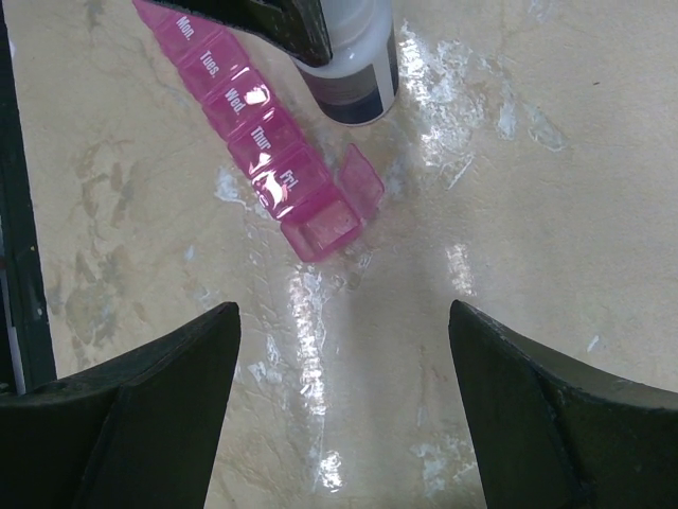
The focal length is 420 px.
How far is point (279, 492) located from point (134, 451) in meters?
0.19

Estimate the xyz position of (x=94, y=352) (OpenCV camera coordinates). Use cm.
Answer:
(-16.3, 5.9, 26.7)

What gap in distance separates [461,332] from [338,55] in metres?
0.12

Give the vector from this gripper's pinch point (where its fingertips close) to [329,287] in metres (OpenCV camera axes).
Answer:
(-0.009, -0.002, 0.093)

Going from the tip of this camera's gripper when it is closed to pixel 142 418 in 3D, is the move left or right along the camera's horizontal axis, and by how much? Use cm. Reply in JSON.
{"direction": "left", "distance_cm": 3.8}

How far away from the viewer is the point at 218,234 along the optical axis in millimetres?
257

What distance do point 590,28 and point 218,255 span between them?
248mm

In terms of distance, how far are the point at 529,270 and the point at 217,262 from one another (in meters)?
0.18

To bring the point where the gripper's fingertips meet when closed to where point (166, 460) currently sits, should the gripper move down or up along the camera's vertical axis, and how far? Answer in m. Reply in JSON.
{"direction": "down", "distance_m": 0.025}

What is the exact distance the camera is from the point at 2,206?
0.960ft

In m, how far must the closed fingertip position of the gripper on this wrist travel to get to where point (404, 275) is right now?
0.09

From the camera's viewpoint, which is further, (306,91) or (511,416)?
(306,91)

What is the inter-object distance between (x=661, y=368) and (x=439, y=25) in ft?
0.73

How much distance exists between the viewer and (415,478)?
228mm

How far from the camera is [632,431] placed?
53 millimetres

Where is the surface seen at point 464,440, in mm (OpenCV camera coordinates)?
(64, 97, 225)

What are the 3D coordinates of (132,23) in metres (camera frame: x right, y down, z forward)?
(-0.144, -0.159, 0.276)

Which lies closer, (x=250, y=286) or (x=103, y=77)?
(x=250, y=286)

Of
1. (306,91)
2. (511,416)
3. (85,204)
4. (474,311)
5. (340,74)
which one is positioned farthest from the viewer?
(85,204)

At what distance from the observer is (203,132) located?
10.33 inches

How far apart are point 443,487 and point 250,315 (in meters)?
0.14

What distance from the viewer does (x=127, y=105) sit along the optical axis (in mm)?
273

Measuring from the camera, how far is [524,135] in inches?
9.03

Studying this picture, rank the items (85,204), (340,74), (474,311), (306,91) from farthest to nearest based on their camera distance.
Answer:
(85,204) → (306,91) → (340,74) → (474,311)

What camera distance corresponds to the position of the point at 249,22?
14.9 cm

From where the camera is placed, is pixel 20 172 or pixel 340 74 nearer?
pixel 340 74

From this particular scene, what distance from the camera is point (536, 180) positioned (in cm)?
22.7
